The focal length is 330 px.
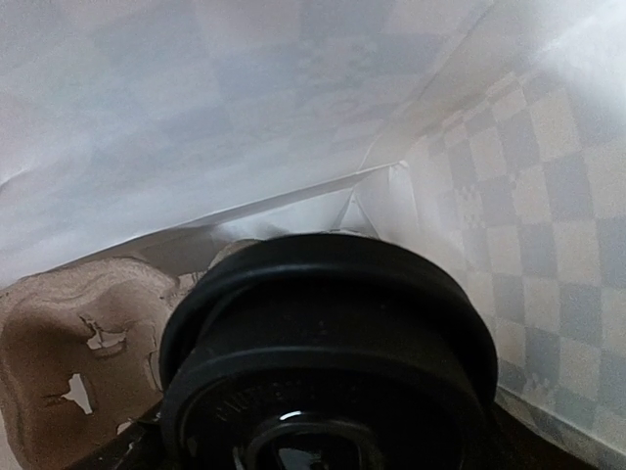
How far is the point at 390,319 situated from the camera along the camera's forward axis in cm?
6.3

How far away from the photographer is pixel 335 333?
0.057 meters

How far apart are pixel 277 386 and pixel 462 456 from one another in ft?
0.157

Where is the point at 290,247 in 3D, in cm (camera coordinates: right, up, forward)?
(-0.6, -0.3, 7.2)

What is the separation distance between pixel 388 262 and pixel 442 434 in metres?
0.040

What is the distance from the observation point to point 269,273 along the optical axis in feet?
0.216

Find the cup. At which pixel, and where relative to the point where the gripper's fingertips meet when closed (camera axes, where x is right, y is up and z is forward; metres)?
(328, 343), offset (0.000, 0.036, -0.038)

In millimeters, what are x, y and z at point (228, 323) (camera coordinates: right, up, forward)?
(-18, -18, 63)

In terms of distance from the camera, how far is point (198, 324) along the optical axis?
0.236 ft

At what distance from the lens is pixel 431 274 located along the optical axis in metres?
0.071

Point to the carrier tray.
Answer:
[59, 343]

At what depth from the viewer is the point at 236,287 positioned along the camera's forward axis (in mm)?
68

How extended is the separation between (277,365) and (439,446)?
0.142ft

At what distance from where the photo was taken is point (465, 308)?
68 millimetres

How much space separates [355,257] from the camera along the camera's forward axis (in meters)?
0.068
